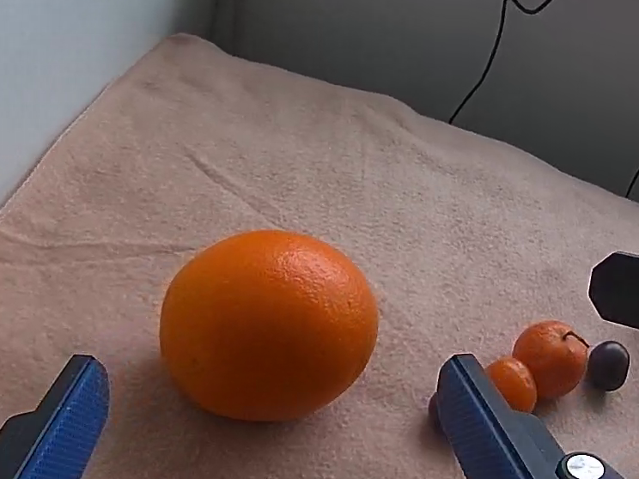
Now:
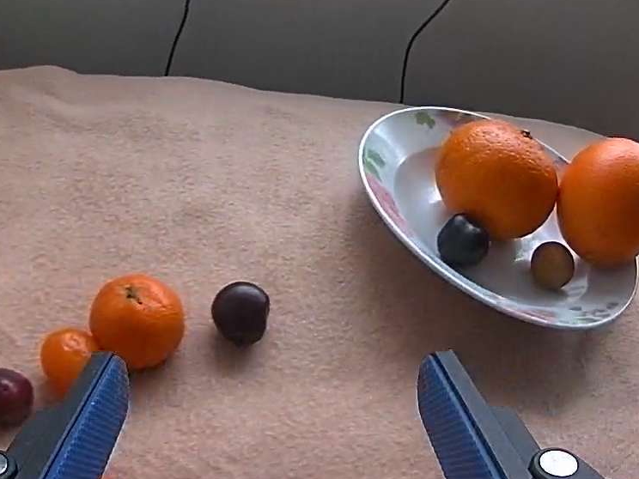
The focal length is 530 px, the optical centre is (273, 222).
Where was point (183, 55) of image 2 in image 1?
[468, 112]
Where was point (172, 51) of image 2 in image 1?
[460, 106]
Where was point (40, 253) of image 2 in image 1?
[447, 283]
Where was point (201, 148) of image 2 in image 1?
[543, 217]
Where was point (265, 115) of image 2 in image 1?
[575, 198]
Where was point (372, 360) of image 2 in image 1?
out of view
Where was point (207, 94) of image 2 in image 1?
[530, 166]
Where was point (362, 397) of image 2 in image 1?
out of view
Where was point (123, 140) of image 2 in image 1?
[482, 192]
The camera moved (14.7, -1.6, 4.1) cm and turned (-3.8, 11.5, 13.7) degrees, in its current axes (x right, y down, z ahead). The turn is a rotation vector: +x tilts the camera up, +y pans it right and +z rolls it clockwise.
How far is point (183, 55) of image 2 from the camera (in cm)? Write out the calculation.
Same point in image 1: (468, 112)
Lens distortion: too large to triangulate
Estimated depth: about 48.9 cm
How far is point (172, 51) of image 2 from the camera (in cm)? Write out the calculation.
Same point in image 1: (460, 106)
Lens distortion: too large to triangulate
Estimated depth: about 47.9 cm
